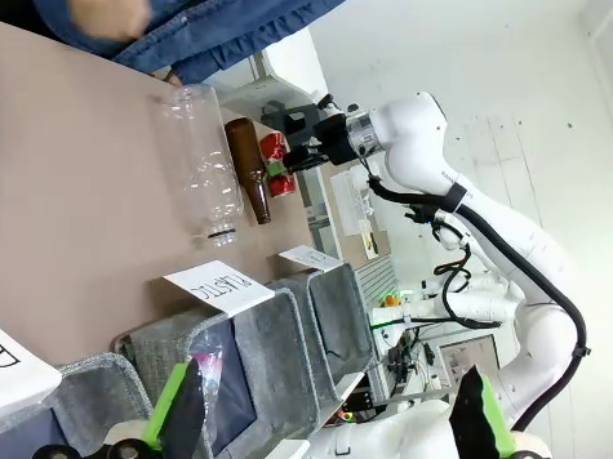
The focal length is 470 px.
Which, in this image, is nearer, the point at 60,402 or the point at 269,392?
the point at 60,402

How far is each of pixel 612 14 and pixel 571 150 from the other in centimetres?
108.9

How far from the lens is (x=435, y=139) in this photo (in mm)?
793

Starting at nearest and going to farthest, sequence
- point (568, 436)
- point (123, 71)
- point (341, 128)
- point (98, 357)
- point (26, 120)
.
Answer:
point (98, 357) < point (26, 120) < point (123, 71) < point (341, 128) < point (568, 436)

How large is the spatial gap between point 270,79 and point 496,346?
2441 mm

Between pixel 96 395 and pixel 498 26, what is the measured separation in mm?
3625

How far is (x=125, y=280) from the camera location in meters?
0.509

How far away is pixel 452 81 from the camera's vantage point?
3361 mm

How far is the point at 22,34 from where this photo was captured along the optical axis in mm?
425

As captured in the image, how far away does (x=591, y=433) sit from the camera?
115.71 inches

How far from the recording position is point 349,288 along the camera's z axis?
1.003 m

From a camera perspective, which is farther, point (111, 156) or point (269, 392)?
point (269, 392)

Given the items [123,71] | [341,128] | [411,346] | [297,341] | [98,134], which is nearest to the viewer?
[98,134]

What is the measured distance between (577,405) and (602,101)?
2.322m

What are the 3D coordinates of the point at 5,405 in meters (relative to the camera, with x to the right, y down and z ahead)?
(-0.194, 0.110, 0.242)

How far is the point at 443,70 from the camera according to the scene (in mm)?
3382

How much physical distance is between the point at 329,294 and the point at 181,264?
0.468 m

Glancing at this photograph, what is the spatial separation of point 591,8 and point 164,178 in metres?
3.599

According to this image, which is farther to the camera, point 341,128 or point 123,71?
point 341,128

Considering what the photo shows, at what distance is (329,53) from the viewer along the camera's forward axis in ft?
11.293

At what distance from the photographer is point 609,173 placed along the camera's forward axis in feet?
9.703

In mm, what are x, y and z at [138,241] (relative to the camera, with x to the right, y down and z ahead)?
(-205, 13, 547)

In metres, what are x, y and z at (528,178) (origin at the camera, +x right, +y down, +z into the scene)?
(1.630, -0.395, 3.177)
